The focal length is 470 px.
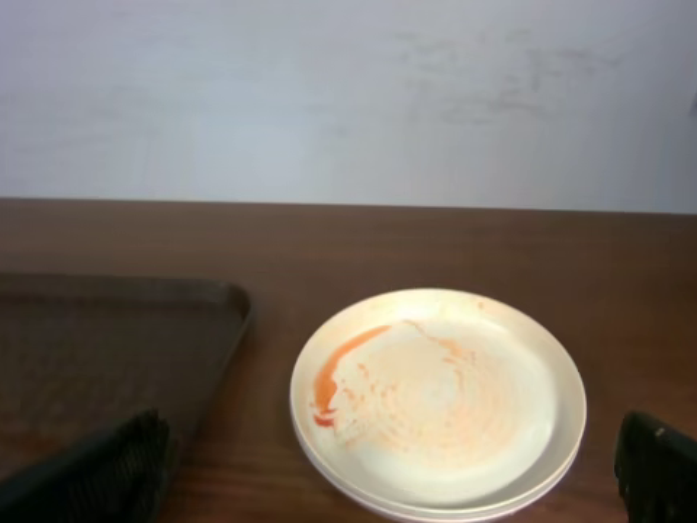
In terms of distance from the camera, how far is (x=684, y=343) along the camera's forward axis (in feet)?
1.182

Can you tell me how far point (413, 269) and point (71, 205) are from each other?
18.75 inches

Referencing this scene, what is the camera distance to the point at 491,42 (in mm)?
507

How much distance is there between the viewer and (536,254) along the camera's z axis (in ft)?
1.622

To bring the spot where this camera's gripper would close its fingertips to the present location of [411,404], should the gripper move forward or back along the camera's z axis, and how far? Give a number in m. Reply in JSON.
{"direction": "forward", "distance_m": 0.217}

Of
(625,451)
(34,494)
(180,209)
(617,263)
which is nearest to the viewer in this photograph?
(34,494)

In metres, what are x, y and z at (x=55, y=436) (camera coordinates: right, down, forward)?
(-0.185, 0.112, 0.315)

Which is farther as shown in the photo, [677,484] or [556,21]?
[556,21]

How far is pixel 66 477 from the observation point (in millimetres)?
71

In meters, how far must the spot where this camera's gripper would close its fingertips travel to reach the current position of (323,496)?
0.201

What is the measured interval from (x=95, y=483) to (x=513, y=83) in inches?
21.95

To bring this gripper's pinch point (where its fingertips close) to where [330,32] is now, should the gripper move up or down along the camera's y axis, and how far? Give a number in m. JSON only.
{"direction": "up", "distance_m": 0.290}

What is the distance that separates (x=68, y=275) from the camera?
495mm

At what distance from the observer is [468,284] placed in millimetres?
451

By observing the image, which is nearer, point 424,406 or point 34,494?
point 34,494

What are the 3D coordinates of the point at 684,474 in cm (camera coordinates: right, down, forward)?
(5.3, 3.3, 6.9)

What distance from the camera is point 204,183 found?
25.25 inches

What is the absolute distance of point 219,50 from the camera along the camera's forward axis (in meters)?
0.554

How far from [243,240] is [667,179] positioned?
0.523m

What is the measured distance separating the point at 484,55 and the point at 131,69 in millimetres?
413

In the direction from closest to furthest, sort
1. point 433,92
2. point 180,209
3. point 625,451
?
point 625,451 < point 433,92 < point 180,209

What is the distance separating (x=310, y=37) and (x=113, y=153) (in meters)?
0.302

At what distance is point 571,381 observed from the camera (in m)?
0.296

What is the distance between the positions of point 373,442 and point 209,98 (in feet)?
1.519

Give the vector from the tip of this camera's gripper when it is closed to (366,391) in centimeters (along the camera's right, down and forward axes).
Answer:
(0.5, 5.4, 22.7)

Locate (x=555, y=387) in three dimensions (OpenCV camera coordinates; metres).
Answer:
(0.139, 0.084, 0.304)

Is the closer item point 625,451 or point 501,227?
point 625,451
